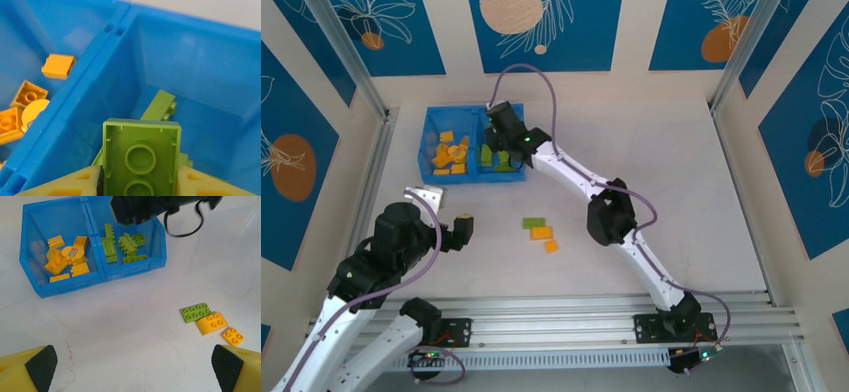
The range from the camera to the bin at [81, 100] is 149 mm.
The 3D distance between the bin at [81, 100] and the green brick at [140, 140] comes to 78 mm.
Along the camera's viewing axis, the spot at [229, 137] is 226 mm out.
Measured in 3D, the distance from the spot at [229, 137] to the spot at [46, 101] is 213 mm.
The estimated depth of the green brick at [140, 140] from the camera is 84 mm.
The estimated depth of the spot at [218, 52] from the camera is 177 mm.
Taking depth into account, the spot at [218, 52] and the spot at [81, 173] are 152 mm apart.
